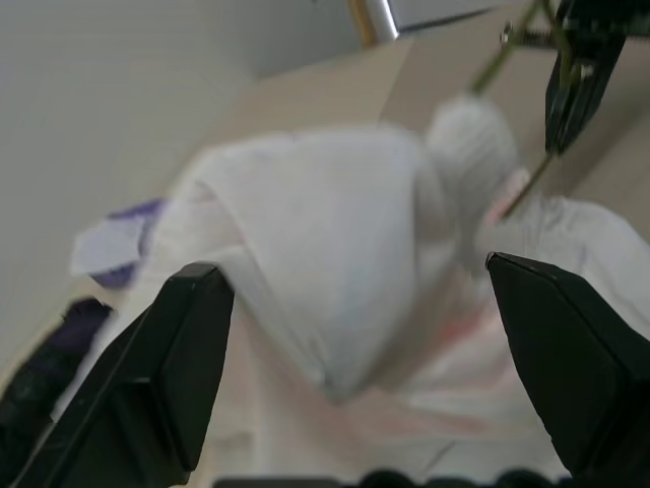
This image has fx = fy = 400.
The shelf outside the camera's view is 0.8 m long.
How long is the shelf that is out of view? 0.8 m
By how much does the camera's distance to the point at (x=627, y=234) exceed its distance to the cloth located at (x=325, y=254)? approx. 5.7 in
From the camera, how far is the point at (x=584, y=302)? approx. 2.9 in
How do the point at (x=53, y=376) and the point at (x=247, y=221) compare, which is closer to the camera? the point at (x=247, y=221)
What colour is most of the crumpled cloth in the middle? White
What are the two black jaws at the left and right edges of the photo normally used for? Gripping and holding objects
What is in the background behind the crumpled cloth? There is a plain beige surface beside a plain grey area.
